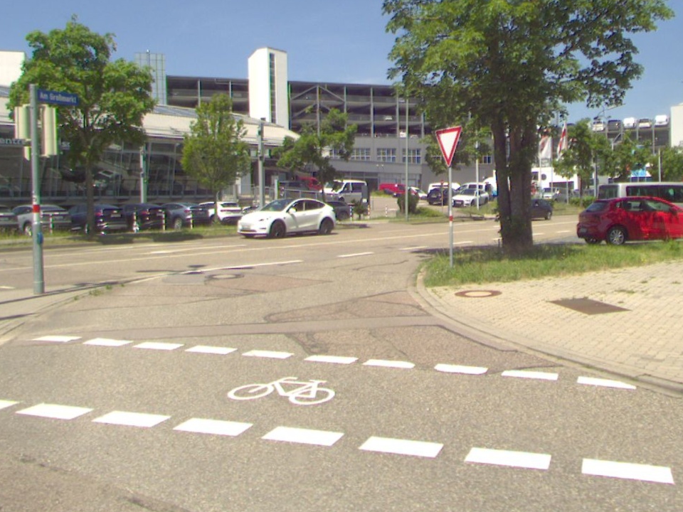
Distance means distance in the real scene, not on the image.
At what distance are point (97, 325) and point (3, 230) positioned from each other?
2263cm

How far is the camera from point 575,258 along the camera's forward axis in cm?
1441

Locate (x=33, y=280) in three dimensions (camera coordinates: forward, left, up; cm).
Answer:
(1492, 622, -46)

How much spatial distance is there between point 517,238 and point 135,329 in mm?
9738

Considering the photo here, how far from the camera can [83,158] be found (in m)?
29.0

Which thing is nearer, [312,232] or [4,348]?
[4,348]

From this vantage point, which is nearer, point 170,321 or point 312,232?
point 170,321

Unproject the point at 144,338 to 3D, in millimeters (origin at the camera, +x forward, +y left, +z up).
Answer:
(8403, 2262, -903)

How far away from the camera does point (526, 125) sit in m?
16.3

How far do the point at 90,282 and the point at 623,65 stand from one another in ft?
41.3

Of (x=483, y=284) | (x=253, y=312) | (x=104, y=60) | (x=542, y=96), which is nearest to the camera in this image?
(x=253, y=312)

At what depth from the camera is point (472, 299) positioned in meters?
11.0

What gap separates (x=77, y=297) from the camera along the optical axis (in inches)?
472

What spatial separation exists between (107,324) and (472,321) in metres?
4.76

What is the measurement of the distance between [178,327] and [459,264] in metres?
7.53

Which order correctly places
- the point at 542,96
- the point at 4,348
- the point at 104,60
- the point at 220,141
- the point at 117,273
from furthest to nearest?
the point at 220,141, the point at 104,60, the point at 117,273, the point at 542,96, the point at 4,348

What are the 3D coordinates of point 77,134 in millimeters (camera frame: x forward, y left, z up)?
(26258, 9572, 4335)

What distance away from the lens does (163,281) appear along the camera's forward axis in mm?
14058

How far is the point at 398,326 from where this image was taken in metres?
8.99

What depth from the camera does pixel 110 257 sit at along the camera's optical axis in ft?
68.1

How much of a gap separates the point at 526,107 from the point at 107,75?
17.1 metres

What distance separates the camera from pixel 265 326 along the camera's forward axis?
9113mm
